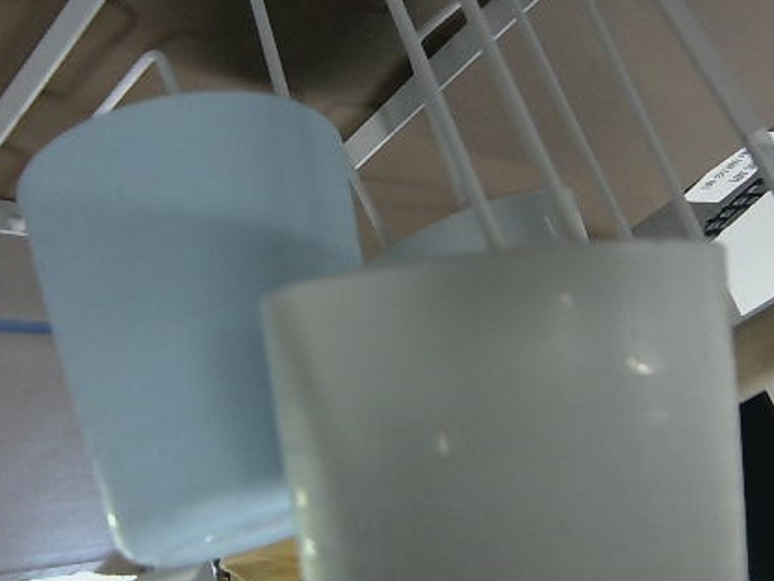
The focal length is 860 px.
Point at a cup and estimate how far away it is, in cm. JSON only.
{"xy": [507, 424], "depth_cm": 10.3}
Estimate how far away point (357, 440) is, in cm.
11.0
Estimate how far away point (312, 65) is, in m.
0.310
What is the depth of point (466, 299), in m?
0.104
